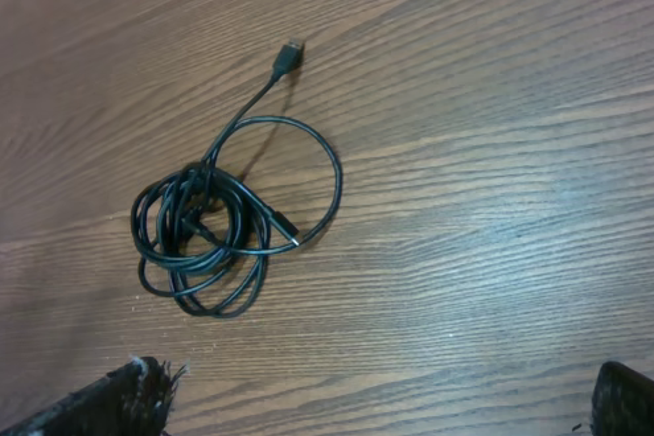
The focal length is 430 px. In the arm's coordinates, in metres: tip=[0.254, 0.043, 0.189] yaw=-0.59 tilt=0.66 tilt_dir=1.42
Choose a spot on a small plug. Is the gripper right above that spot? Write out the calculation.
Small plug: at (290, 57)
Going straight down, the gripper lands at: (485, 325)
Gap right in the image: about -0.152 m
Gap up in the image: about 0.215 m
Image right, in the arm's axes = (cos(yaw), sin(yaw)) = (cos(-0.59), sin(-0.59)) = (0.831, -0.556)
Image up, in the arm's axes = (-sin(yaw), cos(yaw)) = (0.556, 0.831)
Move = gap right * image right + gap up * image up = -0.152 * (0.831, -0.556) + 0.215 * (0.556, 0.831) = (-0.007, 0.263) m
Target = tip + move = (0.254, 0.043) + (-0.007, 0.263) = (0.247, 0.306) m
Length of the move = sqrt((-0.007)^2 + 0.263^2) = 0.263 m
Lined up (within 0.02 m)? 0.263 >= 0.02, so no
